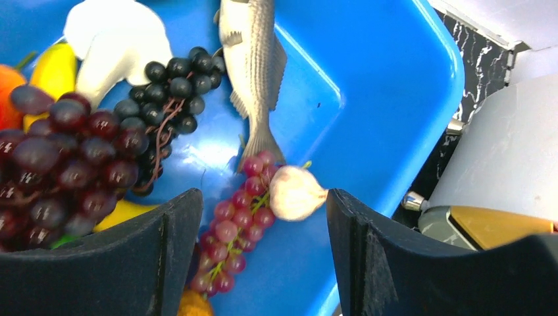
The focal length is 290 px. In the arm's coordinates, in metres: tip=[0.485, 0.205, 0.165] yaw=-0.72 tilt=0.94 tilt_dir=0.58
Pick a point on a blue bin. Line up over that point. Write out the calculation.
Blue bin: pixel (372, 88)
Where the gripper would land: (216, 179)
Offset right in the picture ≈ 0.154 m
Offset up in the picture ≈ 0.095 m
Picture right, in the arm's axes = (cos(yaw), sin(yaw)) = (cos(-0.72), sin(-0.72)) = (0.752, -0.659)
Picture up, in the arm's axes = (-sin(yaw), cos(yaw)) = (0.659, 0.752)
Move = offset right · picture right + offset up · picture up = 0.154 · (0.752, -0.659) + 0.095 · (0.659, 0.752) = (0.178, -0.030) m
New position = tip + move = (0.485, 0.205) + (0.178, -0.030) = (0.663, 0.175) m
Distance to move = √(0.178² + (-0.030)²) = 0.181 m
Lined up before moving (within 0.02 m)? 0.181 ≥ 0.02, so no
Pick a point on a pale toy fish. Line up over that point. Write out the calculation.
Pale toy fish: pixel (254, 55)
Where the gripper would land: (216, 179)
Offset right in the picture ≈ 0.030 m
Offset up in the picture ≈ 0.116 m
Picture right, in the arm's axes = (cos(yaw), sin(yaw)) = (cos(-0.72), sin(-0.72)) = (0.752, -0.659)
Picture up, in the arm's axes = (-sin(yaw), cos(yaw)) = (0.659, 0.752)
Move = offset right · picture right + offset up · picture up = 0.030 · (0.752, -0.659) + 0.116 · (0.659, 0.752) = (0.099, 0.067) m
New position = tip + move = (0.485, 0.205) + (0.099, 0.067) = (0.584, 0.272) m
Distance to move = √(0.099² + 0.067²) = 0.120 m
Lined up before moving (within 0.02 m)? 0.120 ≥ 0.02, so no
